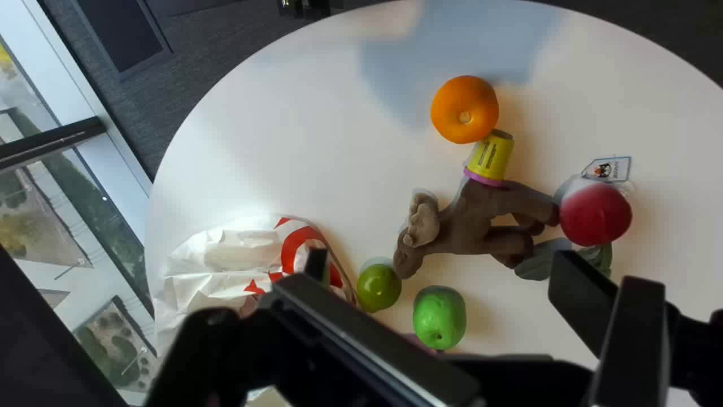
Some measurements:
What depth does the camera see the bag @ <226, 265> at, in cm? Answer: From the lens, the bag @ <226, 265> is about 61.8 cm away.
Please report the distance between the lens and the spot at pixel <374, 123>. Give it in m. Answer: The distance from the camera to the spot at pixel <374, 123> is 0.542 m.
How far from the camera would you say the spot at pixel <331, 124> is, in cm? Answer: The depth of the spot at pixel <331, 124> is 55.4 cm.
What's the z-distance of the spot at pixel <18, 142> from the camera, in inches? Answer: In this image, the depth of the spot at pixel <18, 142> is roughly 48.3 in.
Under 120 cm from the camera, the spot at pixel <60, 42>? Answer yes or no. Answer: no
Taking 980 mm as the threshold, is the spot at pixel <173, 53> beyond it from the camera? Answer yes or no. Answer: yes
